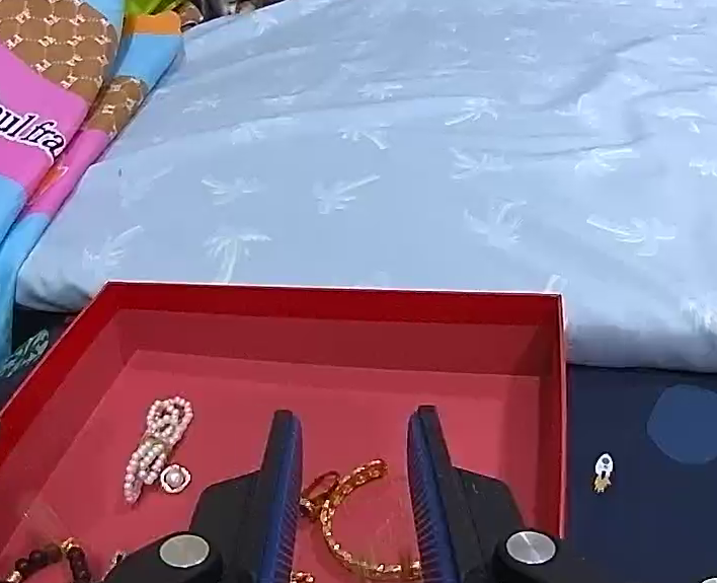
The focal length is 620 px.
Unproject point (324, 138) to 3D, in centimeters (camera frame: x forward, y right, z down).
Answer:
(46.6, -2.6, -11.6)

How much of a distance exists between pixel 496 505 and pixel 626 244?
26.3 centimetres

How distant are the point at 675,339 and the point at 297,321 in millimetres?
182

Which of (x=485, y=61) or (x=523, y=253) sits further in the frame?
(x=485, y=61)

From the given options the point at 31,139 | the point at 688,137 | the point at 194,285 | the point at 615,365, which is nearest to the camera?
the point at 615,365

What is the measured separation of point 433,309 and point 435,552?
0.209 meters

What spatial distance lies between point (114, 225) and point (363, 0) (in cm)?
58.9

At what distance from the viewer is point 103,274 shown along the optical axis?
14.17 inches

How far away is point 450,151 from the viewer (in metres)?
0.426

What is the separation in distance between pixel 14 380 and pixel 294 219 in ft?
0.667

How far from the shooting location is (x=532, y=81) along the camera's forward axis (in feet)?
1.724

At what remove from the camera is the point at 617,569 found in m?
0.207

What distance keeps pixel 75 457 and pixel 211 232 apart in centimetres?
15.8

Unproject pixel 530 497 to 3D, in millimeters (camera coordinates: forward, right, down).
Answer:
(240, 70, 84)

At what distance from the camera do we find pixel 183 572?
0.231 feet

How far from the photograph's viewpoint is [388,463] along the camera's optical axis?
0.876 feet

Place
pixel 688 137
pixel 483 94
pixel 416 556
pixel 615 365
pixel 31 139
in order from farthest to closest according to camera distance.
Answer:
pixel 483 94, pixel 31 139, pixel 688 137, pixel 615 365, pixel 416 556

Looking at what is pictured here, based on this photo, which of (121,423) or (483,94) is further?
(483,94)

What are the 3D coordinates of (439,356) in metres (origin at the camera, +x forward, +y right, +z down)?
(0.299, 0.039, 0.031)

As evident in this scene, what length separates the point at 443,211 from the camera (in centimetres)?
36.6

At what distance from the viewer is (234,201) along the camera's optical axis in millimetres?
405

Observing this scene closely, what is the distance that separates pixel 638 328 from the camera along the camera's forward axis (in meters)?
0.271

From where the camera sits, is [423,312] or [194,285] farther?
[194,285]
